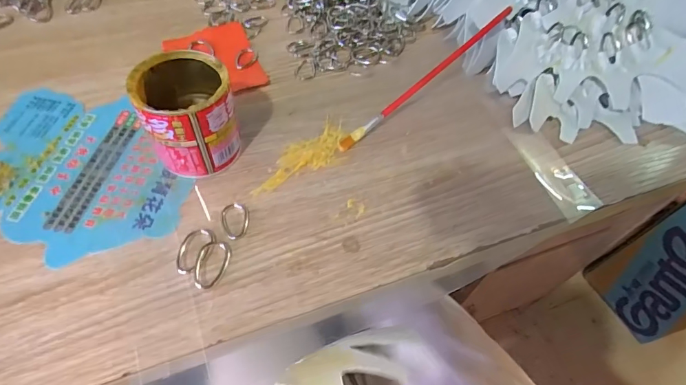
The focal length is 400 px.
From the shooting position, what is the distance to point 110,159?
31.6cm

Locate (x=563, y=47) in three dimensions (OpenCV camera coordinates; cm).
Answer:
(19.2, -12.7, 34.7)

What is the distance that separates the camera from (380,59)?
15.75 inches

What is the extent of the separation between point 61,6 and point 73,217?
268 mm

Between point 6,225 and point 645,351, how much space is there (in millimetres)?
1074

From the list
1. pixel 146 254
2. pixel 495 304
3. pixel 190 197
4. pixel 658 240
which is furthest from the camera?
pixel 495 304

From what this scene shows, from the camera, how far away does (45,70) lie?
1.200ft

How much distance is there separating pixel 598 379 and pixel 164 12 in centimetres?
103.4

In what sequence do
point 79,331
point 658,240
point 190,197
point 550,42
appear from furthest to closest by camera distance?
point 658,240, point 550,42, point 190,197, point 79,331

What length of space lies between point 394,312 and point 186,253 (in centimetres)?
25.3

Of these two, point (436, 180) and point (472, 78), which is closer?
point (436, 180)

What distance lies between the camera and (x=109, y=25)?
0.404 metres

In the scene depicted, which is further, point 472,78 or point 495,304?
point 495,304

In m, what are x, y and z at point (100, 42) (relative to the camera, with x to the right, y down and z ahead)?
(-0.231, -0.143, 0.388)

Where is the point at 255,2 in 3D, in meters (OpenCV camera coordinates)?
(-0.096, -0.208, 0.440)

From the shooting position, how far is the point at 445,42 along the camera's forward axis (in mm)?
407

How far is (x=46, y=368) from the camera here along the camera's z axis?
0.758 feet

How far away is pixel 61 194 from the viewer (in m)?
0.295

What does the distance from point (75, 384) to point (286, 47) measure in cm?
31.9

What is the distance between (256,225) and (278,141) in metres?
0.079

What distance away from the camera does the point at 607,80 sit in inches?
14.08

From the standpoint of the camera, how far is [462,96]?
0.363 meters

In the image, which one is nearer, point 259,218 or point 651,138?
point 259,218
